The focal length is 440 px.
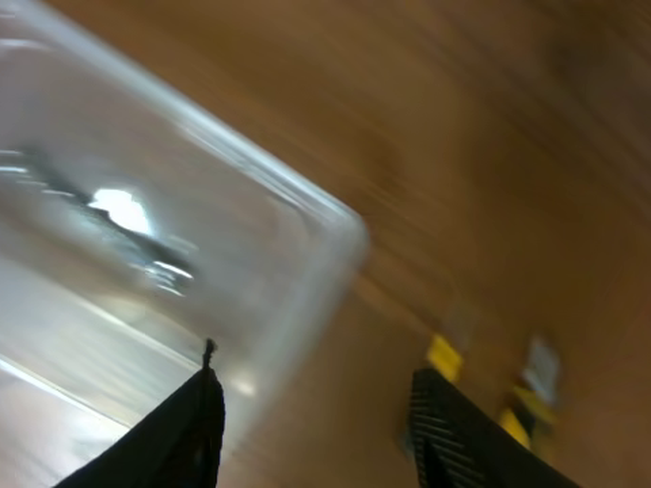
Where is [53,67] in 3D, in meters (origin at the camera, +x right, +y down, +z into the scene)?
(-0.206, -0.134, 0.324)

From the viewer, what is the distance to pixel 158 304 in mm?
351

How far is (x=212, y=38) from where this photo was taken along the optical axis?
33.6 centimetres

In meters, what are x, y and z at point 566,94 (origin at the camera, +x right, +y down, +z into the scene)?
(0.201, -0.125, 0.370)

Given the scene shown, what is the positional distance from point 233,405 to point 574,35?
41.8cm

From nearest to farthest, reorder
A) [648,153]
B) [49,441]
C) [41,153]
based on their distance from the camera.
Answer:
1. [41,153]
2. [49,441]
3. [648,153]

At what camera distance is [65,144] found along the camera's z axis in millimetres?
331

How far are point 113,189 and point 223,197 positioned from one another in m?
0.085

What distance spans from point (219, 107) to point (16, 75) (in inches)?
5.98

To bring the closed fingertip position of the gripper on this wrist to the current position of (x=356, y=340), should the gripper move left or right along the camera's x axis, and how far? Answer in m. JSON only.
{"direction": "right", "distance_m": 0.028}

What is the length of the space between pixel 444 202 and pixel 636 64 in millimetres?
201

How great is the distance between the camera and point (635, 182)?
1.259 feet

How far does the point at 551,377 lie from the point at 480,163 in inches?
7.90

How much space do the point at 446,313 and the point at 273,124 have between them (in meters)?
0.214

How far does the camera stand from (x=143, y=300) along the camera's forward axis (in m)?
0.350

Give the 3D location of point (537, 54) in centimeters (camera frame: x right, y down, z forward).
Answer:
(17.5, -15.6, 36.4)

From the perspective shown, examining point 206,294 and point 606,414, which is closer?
point 206,294

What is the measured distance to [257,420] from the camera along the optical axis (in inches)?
14.56

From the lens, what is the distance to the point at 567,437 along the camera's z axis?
401 millimetres

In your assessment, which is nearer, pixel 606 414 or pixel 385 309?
pixel 385 309

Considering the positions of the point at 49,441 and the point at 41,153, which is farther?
the point at 49,441

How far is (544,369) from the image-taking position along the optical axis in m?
0.392

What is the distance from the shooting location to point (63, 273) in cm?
34.1

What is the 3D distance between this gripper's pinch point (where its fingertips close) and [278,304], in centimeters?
27.0

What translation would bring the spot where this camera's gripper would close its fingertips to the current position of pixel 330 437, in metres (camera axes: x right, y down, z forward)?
(0.006, 0.132, 0.283)

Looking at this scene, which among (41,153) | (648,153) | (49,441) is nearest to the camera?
(41,153)

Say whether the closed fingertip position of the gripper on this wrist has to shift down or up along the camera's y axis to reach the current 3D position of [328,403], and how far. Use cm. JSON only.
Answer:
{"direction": "down", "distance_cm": 10.1}
